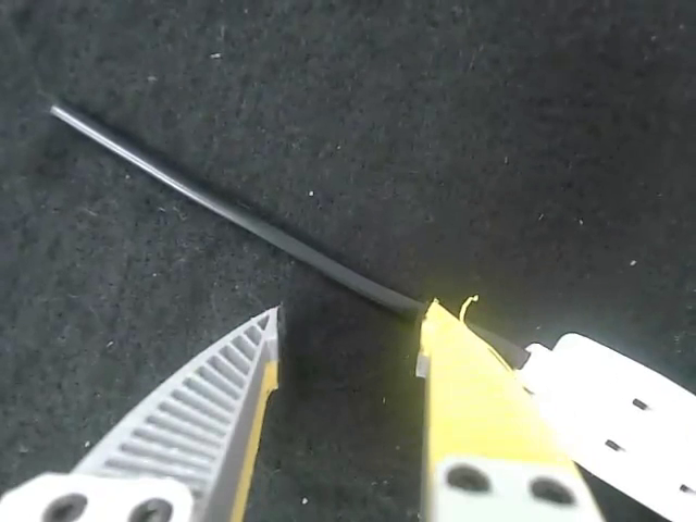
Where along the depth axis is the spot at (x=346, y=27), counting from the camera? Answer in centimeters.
13.2 cm

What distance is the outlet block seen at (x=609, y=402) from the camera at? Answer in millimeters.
131 mm

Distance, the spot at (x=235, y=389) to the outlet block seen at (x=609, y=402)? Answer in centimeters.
9.9 cm

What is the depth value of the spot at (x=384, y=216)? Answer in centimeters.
13.5 cm

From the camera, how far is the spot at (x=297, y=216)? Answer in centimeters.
13.4 cm

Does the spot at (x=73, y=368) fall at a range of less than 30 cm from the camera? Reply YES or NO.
YES

